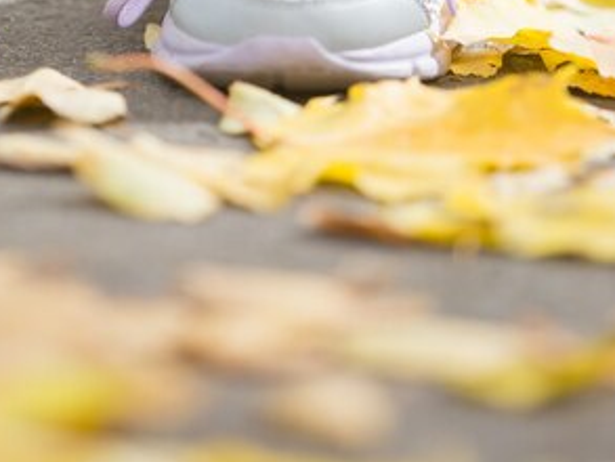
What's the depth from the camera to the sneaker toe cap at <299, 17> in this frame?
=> roughly 86.2 cm
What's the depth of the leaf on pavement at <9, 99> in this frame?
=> roughly 84.9 cm
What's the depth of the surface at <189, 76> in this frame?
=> roughly 86.0 cm
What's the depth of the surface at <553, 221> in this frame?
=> roughly 76.8 cm
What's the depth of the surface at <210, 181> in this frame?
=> roughly 79.0 cm
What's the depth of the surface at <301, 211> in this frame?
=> roughly 78.5 cm
